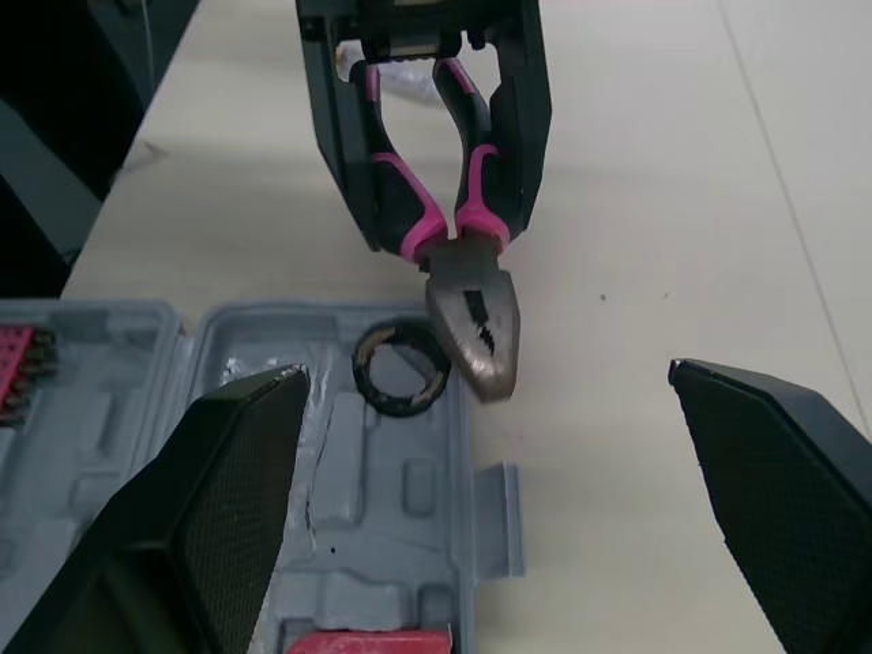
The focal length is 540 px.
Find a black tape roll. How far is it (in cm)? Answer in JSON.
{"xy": [413, 334], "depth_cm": 25.0}
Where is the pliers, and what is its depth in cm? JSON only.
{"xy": [470, 293], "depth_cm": 16.2}
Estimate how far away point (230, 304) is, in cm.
24.7
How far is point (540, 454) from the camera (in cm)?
23.6
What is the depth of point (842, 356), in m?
0.27
